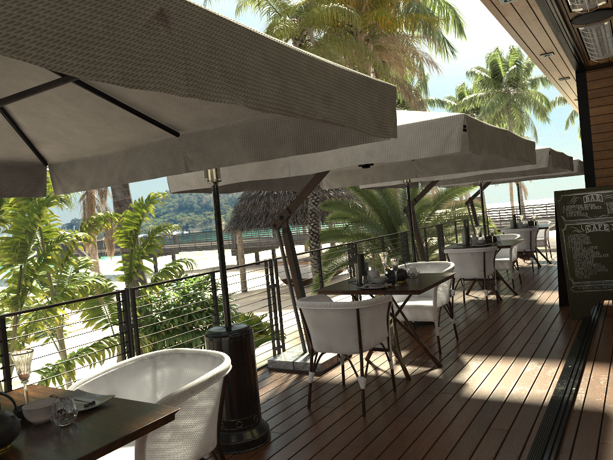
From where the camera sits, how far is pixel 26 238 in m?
7.44

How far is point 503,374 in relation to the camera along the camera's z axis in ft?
13.7

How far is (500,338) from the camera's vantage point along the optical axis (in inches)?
205

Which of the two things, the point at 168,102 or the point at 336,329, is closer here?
the point at 168,102

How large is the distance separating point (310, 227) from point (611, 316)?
9298 mm

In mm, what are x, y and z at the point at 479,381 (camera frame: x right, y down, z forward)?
(1316, 1234, 4046)

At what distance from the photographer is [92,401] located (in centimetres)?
205

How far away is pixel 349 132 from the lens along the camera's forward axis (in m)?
2.23

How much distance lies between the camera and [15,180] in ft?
10.5

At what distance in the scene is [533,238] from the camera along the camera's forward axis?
9.48 metres

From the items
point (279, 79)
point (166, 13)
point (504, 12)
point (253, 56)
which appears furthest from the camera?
point (504, 12)

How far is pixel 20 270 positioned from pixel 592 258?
7.49 m

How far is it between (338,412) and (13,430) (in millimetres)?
2423

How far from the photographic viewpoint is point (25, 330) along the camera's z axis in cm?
776

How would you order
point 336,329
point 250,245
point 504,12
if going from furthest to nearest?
point 250,245
point 504,12
point 336,329

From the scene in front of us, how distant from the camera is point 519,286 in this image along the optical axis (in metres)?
8.10

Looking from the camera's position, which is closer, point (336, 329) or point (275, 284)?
point (336, 329)

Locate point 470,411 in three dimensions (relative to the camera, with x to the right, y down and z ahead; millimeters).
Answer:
(1082, 1263, 3494)

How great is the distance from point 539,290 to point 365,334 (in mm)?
4904

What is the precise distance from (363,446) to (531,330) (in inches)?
119

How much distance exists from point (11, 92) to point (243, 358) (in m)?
1.92

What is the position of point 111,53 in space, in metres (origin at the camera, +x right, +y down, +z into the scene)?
(-0.35, -0.30, 0.96)

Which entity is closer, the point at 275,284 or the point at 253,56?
the point at 253,56
